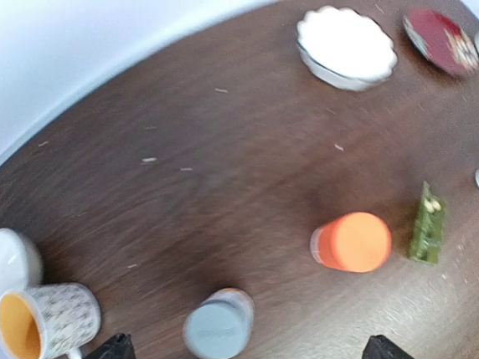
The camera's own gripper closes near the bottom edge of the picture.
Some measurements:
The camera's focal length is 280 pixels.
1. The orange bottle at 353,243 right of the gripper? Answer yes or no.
Yes
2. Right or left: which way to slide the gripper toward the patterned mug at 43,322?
Left
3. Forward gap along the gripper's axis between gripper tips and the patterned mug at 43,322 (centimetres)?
8.5cm
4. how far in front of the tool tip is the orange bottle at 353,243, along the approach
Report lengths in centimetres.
13.4cm
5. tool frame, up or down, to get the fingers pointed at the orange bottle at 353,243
Down
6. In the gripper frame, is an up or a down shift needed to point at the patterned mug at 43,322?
Down
